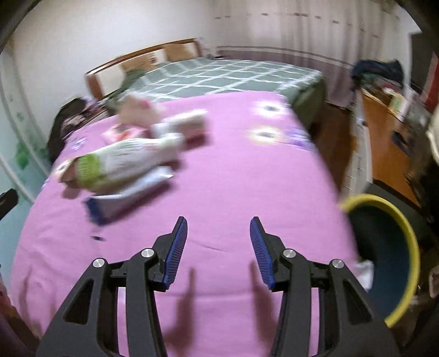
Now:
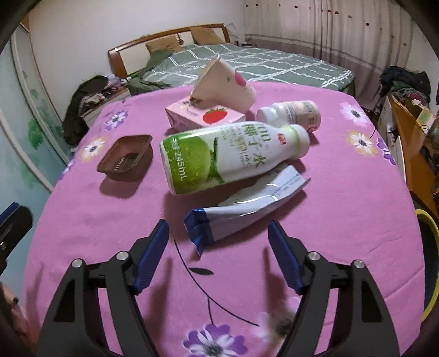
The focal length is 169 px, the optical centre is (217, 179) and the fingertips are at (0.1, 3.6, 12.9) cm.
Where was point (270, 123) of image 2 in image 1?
[158, 135]
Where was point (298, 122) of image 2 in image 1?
[179, 130]
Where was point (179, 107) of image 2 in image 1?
[109, 132]
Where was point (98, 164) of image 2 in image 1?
[61, 178]
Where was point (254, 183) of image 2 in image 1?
[135, 180]
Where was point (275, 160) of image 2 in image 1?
[143, 163]
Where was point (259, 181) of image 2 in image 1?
[139, 178]
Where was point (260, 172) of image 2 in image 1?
[133, 172]
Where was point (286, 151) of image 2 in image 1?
[155, 156]
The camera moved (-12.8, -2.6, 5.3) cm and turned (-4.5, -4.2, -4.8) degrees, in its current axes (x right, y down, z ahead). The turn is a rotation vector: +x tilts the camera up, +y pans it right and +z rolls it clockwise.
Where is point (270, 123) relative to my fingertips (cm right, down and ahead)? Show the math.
Match in image 1: (158, 135)
Lens distortion: too large to triangulate
Depth by eye ≈ 18.5 cm
Right of the camera ≈ 6.2 cm
Down from the camera ≈ -6.6 cm
Offset = (right, down, depth) - fingertips = (6.2, -6.6, 18.5) - (0.1, 3.6, 12.9) = (6.1, -10.2, 5.6) cm
Would closing now pinch that exact spot? no
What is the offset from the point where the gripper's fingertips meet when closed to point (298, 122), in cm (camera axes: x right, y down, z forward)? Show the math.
Match in image 1: (179, 130)
Lens distortion: too large to triangulate
Depth by eye ≈ 18.4 cm
Right of the camera ≈ 10.0 cm
Down from the camera ≈ -7.0 cm
Offset = (right, down, depth) - fingertips = (10.0, -7.0, 18.4) - (0.1, 3.6, 12.9) = (9.9, -10.6, 5.5) cm
Would closing now pinch that exact spot? no
